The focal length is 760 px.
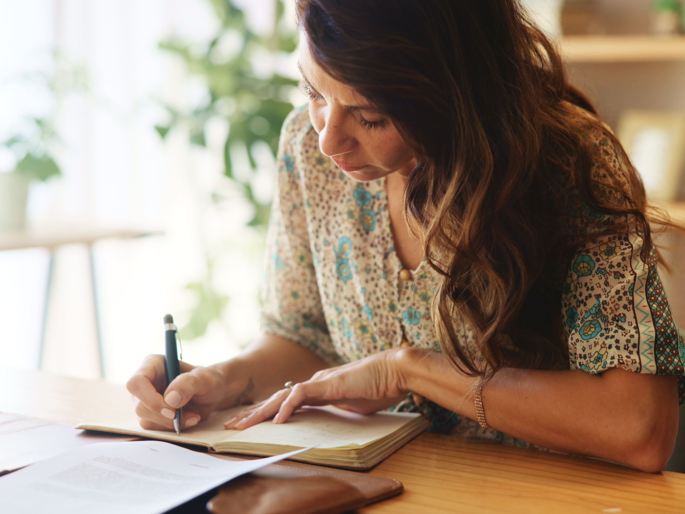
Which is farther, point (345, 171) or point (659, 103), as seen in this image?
point (659, 103)

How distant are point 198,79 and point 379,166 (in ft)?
6.22

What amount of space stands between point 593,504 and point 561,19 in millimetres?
2127

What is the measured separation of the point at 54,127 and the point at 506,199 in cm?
181

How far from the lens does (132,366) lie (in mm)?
2872

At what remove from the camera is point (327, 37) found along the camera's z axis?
0.90 metres

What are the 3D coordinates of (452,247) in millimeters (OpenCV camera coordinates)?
(137, -12, 949)

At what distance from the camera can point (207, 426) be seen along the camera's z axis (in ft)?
3.23

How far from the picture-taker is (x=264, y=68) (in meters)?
2.95

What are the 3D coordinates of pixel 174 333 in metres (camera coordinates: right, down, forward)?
(-0.23, 0.10, 1.05)

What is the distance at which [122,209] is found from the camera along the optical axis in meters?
2.79

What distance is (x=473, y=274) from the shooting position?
976 mm

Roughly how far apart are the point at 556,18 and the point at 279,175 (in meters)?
1.61

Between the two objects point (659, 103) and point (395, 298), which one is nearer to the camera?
point (395, 298)

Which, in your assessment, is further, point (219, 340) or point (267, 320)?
point (219, 340)

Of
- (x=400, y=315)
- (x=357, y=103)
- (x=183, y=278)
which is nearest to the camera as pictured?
(x=357, y=103)

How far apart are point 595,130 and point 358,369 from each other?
47cm

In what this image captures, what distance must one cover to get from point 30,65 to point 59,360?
1.00 meters

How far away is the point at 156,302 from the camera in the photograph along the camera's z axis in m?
2.92

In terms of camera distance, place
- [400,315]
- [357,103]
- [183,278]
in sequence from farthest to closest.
1. [183,278]
2. [400,315]
3. [357,103]

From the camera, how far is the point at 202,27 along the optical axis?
2966 millimetres

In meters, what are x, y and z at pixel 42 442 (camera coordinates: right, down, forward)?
(-0.36, 0.22, 0.90)

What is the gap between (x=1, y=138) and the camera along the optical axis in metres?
2.13
